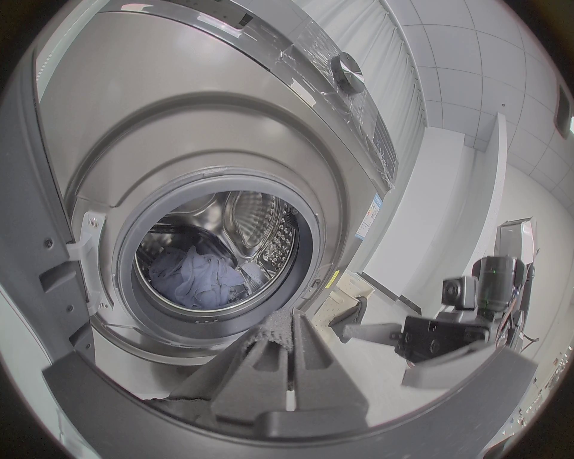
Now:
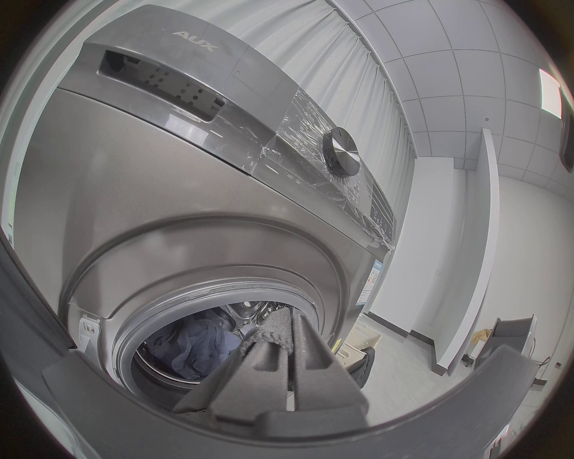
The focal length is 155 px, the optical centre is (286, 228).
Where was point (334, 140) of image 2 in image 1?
[341, 62]
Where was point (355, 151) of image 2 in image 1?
[360, 73]
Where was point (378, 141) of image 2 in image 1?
[389, 100]
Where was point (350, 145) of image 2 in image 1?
[355, 67]
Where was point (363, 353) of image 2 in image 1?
[357, 300]
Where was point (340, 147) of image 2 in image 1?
[347, 69]
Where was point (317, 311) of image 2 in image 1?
[319, 226]
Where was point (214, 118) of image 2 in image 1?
[242, 28]
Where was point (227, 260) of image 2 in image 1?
[242, 146]
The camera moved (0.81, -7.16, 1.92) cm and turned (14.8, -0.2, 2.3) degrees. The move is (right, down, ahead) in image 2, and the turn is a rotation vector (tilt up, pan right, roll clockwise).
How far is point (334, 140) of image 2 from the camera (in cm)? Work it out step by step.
In image 1: (341, 62)
Lens distortion: too large to triangulate
Estimated depth ≈ 14.5 cm
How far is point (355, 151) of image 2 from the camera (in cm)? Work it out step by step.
In image 1: (360, 73)
Lens distortion: too large to triangulate
Estimated depth ≈ 17.3 cm
